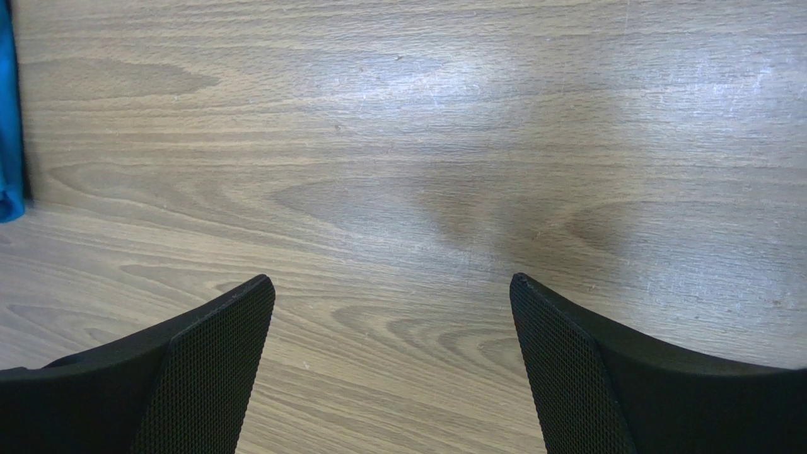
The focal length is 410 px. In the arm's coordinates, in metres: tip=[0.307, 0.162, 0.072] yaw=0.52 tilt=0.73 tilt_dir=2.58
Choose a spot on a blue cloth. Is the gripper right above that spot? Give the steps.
Blue cloth: pixel (12, 203)
Where the gripper would land: (443, 244)
Offset right in the image ~ -0.359 m
Offset up in the image ~ 0.004 m
Image right, in the arm's axes = (cos(yaw), sin(yaw)) = (cos(0.52), sin(0.52)) = (0.868, 0.497)
Image up, in the arm's axes = (-sin(yaw), cos(yaw)) = (-0.497, 0.868)
Move = offset right * image right + offset up * image up = -0.359 * (0.868, 0.497) + 0.004 * (-0.497, 0.868) = (-0.314, -0.175) m
Target = tip + move = (0.307, 0.162) + (-0.314, -0.175) = (-0.007, -0.013) m
Distance to move = sqrt((-0.314)**2 + (-0.175)**2) = 0.359 m
Lined up (within 0.02 m)? 0.359 >= 0.02, so no
